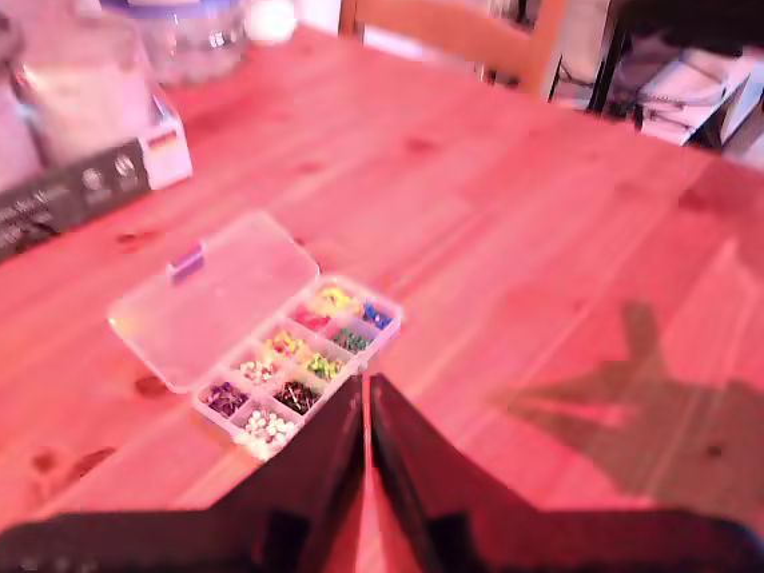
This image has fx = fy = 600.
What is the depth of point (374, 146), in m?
0.558
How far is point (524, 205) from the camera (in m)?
0.485
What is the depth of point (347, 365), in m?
0.345
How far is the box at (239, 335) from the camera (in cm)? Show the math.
True span: about 12.2 cm
Opposite edges: (182, 393), (314, 261)
Span in pixels = sqrt((314 - 182)^2 + (393 - 261)^2) = 187 px
Depth = focal length * true span / span in pixels = 600 * 12.2 / 187 = 39.1 cm
